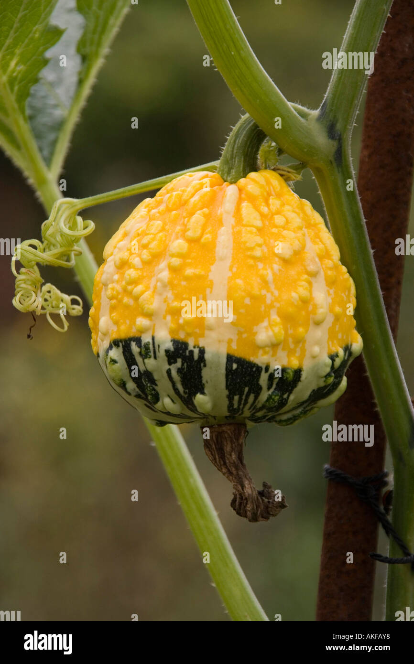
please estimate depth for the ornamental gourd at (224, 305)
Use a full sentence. The depth of the ornamental gourd at (224, 305) is 13.7 inches.
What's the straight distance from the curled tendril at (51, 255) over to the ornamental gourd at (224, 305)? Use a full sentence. The vector from the curled tendril at (51, 255) to the ornamental gourd at (224, 305) has a length of 3.6 inches.
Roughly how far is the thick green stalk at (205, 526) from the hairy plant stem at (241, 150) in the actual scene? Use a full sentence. The distance separating the thick green stalk at (205, 526) and the hairy plant stem at (241, 150) is roughly 6.0 inches.
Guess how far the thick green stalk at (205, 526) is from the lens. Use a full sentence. The camera is separated from the thick green stalk at (205, 526) by 17.1 inches.
